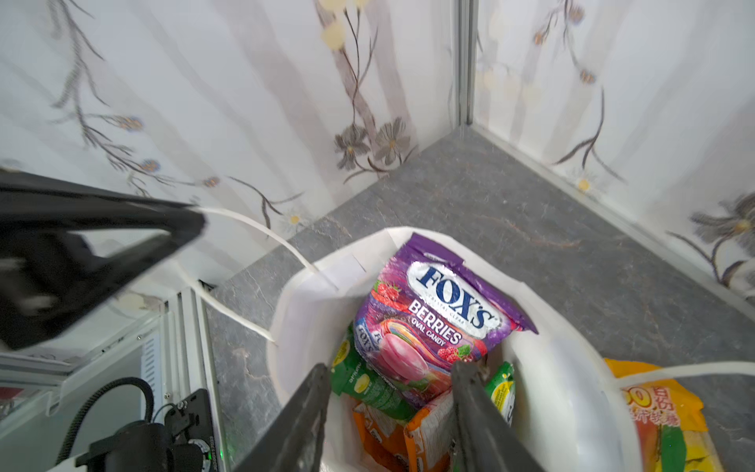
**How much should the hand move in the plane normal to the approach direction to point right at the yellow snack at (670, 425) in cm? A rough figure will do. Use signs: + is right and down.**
+28, +19

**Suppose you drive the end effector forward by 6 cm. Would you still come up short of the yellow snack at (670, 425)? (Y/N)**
Y

